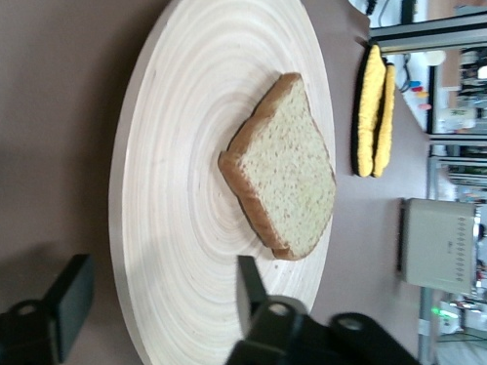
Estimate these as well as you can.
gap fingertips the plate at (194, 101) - 12.0 cm
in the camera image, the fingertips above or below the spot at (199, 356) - above
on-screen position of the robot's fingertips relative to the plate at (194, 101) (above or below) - below
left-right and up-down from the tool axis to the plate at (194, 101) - 1.5 cm to the right, 8.2 cm up
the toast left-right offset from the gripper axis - 8.8 cm to the right
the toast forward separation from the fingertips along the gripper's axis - 14.9 cm
